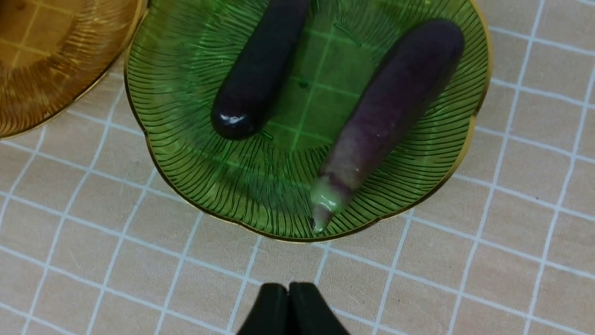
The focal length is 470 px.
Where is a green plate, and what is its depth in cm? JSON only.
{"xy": [189, 131], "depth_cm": 36.3}
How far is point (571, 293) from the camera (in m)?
0.331
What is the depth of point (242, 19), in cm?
38.0
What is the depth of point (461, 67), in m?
0.336
